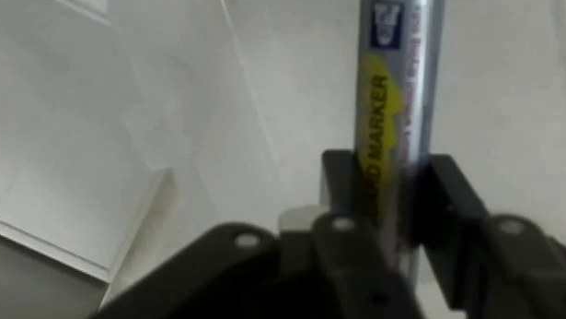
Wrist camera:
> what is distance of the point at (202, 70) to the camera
23.1 cm.
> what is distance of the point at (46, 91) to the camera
22.3 cm.
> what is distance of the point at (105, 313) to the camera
10.1 cm.
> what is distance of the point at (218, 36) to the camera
22.8 cm.
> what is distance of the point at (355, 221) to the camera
13.0 cm.
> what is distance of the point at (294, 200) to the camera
25.9 cm.
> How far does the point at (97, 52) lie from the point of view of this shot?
21.5 cm.
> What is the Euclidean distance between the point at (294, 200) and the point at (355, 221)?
13.0 cm.
